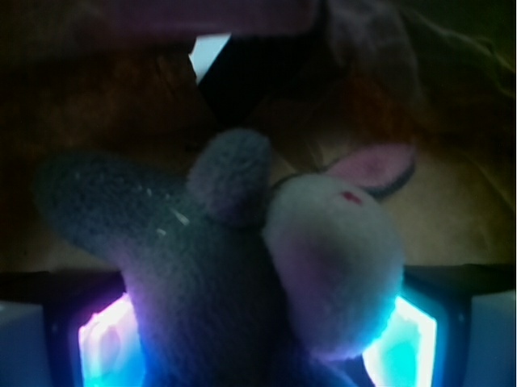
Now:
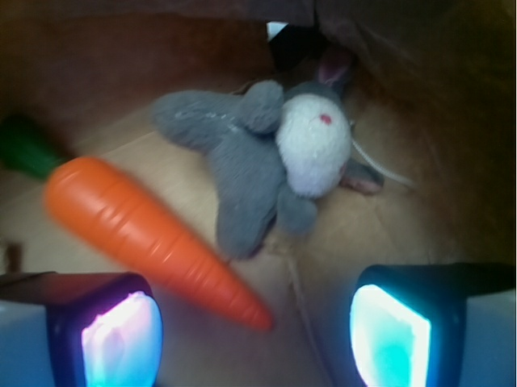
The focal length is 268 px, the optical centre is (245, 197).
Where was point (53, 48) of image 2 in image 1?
out of view
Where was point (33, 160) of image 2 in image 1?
out of view
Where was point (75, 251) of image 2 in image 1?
out of view
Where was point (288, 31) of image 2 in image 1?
[232, 51]
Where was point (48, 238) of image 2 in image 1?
out of view
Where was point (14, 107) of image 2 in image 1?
out of view
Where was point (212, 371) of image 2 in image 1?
out of view
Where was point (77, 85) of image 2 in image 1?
out of view
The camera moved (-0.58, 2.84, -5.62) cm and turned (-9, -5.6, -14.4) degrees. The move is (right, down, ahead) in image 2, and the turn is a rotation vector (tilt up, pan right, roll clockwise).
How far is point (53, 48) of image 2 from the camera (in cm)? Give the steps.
Match in image 1: out of view, so can't triangulate
Depth ≈ 9.2 cm
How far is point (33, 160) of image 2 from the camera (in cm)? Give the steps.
Match in image 1: out of view, so can't triangulate
Depth ≈ 10.4 cm
